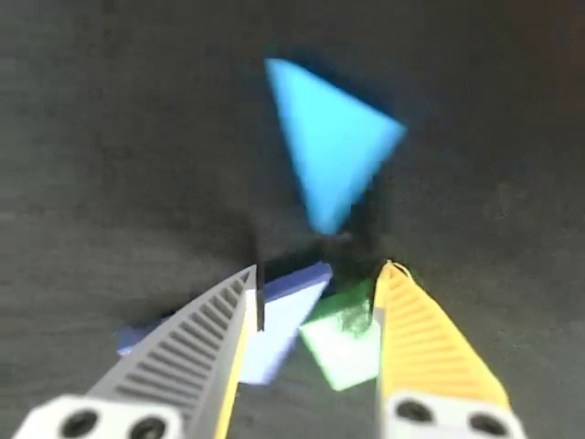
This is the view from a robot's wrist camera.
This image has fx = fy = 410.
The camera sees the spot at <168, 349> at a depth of 93 millimeters.
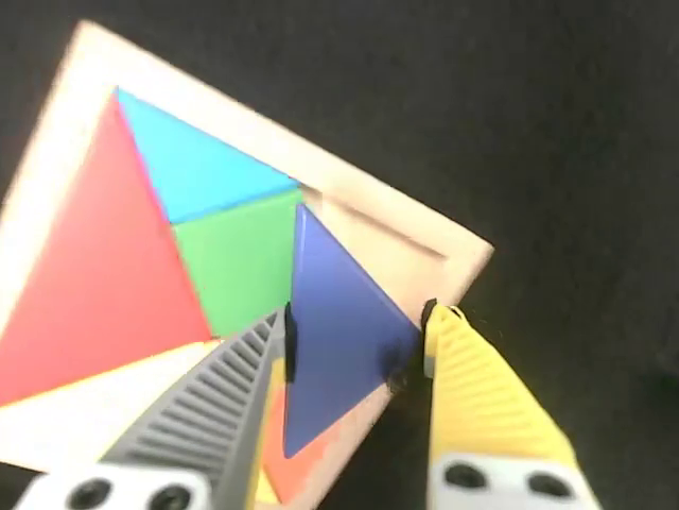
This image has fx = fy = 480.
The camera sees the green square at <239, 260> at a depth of 136 millimeters.
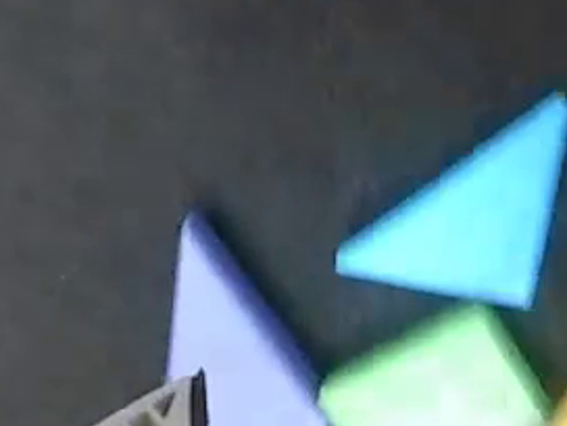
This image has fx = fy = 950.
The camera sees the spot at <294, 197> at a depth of 172 millimeters.
